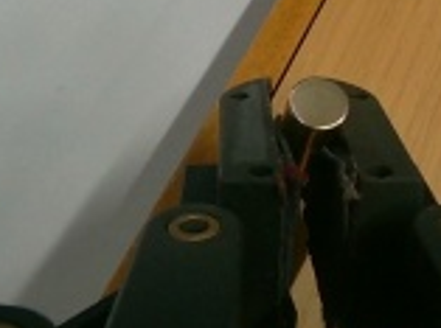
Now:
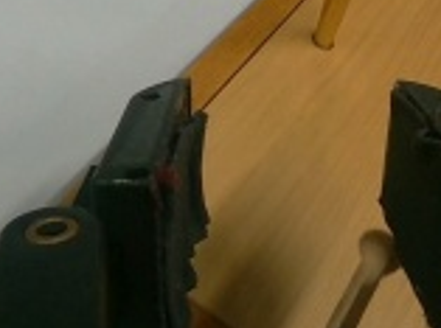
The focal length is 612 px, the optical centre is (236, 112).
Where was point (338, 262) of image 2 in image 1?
out of view
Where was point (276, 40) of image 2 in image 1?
hidden
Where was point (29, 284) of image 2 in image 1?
on the gripper
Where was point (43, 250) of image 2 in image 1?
on the gripper
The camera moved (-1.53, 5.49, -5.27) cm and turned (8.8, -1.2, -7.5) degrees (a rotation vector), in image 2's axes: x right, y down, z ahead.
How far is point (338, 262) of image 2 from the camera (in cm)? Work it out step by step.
Same point in image 1: out of view, so can't triangulate
Estimated depth ≈ 12.8 cm
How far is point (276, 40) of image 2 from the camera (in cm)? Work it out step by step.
Same point in image 1: hidden, so can't triangulate
Estimated depth ≈ 15.8 cm
